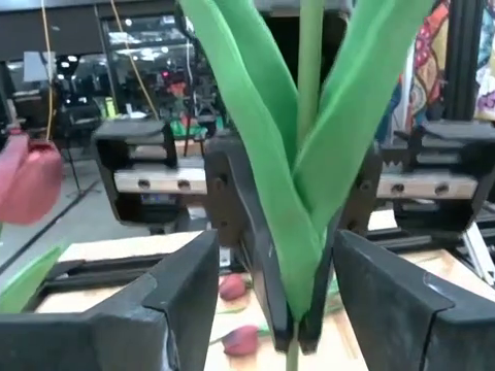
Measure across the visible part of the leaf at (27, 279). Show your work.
Physical span ≈ 1.4 cm
Edge pixels: (18, 272), (38, 287)
Span in the image = √((38 − 18)² + (287 − 272)²) = 25 px
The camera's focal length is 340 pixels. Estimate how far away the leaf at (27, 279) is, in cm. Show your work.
Depth = focal length × physical span ÷ span in the image = 340 × 1.4 ÷ 25 = 19.0 cm
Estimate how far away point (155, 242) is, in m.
0.72
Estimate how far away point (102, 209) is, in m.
3.27
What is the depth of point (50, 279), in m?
0.60
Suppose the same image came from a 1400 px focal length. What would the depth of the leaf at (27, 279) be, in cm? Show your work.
Depth = focal length × physical span ÷ span in the image = 1400 × 1.4 ÷ 25 = 78.4 cm
